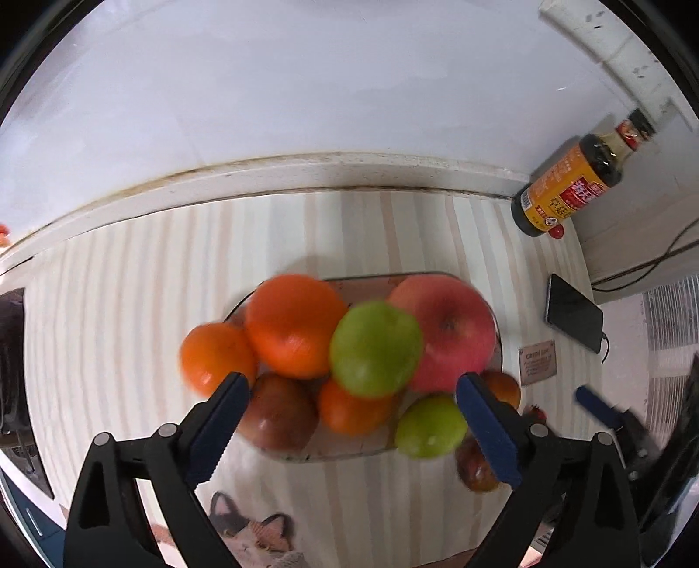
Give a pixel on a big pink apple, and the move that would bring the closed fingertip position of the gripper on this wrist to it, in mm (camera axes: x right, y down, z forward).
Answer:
(450, 332), offset (68, -11, 41)

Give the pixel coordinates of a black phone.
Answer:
(572, 313)

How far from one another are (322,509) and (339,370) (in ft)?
0.601

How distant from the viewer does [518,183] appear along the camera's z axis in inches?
11.02

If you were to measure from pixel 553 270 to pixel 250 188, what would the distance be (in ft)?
1.323

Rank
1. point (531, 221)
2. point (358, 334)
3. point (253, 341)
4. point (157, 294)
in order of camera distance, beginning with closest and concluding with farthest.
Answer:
point (358, 334) < point (253, 341) < point (157, 294) < point (531, 221)

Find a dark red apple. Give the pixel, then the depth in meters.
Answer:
(279,415), 0.166 meters

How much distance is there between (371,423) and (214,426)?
0.130 m

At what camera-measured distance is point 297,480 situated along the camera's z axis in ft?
0.695

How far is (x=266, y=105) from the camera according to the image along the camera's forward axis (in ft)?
0.549

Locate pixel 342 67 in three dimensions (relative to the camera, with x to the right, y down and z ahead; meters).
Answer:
(-0.006, -0.165, 0.140)

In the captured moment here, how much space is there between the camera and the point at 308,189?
27.6cm

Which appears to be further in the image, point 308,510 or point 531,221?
point 531,221

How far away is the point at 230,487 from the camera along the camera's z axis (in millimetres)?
200

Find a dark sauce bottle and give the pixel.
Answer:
[568, 184]

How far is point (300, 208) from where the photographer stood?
27.0cm

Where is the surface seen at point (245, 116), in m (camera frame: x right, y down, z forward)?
(-0.088, -0.150, 0.173)

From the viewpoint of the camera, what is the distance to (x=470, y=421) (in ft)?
0.303

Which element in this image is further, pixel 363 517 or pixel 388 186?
pixel 388 186

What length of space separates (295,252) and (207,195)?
0.408ft

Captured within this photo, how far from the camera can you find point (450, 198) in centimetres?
29.6

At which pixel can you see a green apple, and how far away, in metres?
(376, 348), 0.136 metres

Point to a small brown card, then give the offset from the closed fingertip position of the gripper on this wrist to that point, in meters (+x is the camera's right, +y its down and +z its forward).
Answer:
[538, 363], offset (0.231, 0.047, 0.136)
